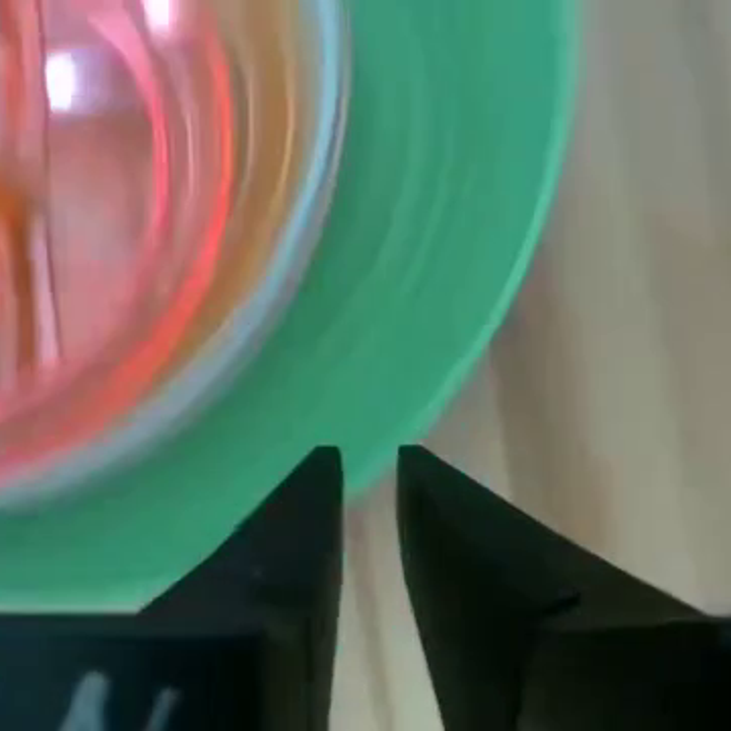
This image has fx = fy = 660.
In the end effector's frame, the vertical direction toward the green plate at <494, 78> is up.
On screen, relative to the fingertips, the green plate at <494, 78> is higher.
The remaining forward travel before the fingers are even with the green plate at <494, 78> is 8 cm.
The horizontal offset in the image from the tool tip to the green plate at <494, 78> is 4 cm to the right.
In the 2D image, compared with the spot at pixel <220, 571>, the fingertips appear higher.
